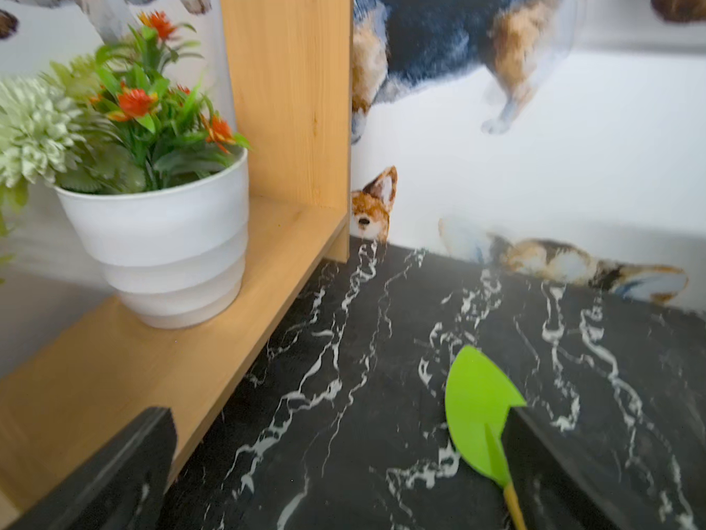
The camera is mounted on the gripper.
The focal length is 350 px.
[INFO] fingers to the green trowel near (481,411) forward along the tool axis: 13.3 centimeters
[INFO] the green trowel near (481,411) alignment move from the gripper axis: right by 11.6 centimeters, then down by 17.1 centimeters
